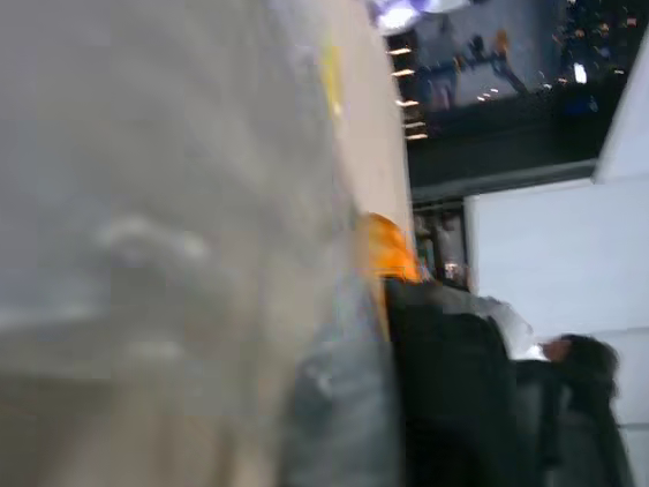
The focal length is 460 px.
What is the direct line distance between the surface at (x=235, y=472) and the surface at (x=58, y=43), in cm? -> 14.3 centimetres
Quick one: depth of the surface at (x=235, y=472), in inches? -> 5.2 inches
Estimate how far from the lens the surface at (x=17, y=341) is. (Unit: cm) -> 11.2 centimetres
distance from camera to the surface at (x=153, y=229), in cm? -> 12.6 centimetres
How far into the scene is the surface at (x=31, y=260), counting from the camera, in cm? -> 12.0 centimetres
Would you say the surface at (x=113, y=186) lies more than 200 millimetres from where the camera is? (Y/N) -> N
